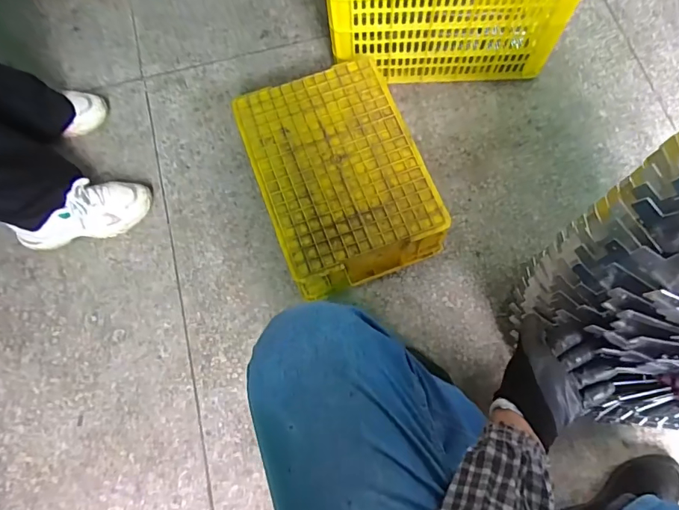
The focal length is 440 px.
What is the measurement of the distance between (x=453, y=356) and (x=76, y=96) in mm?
847

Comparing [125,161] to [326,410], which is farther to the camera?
[125,161]

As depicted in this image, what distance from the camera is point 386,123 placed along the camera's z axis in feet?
2.494

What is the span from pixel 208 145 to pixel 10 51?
1.365ft

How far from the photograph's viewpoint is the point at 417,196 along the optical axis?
2.392ft

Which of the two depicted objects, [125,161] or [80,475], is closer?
[80,475]

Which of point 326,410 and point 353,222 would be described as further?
point 353,222

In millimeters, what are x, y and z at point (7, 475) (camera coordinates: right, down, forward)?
(-515, 344, 718)

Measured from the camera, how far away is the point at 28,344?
0.774 meters

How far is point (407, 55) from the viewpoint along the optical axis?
2.757ft

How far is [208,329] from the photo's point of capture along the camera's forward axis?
2.642 feet

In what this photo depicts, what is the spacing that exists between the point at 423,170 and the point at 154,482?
67.6cm

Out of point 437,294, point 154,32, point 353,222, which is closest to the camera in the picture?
point 353,222

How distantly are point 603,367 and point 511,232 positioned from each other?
1.255ft

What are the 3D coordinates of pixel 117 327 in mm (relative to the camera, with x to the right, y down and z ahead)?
(-390, 129, 801)

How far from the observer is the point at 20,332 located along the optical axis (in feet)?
2.545

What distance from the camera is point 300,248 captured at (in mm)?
709

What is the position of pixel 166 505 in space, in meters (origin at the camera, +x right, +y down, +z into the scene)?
(-0.273, 0.399, 0.715)

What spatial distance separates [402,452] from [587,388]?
281mm

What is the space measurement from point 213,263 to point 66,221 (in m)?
0.245

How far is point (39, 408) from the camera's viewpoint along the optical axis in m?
0.755

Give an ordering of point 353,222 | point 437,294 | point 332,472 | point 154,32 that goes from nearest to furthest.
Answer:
point 332,472 → point 353,222 → point 437,294 → point 154,32

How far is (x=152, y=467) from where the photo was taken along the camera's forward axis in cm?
73.4
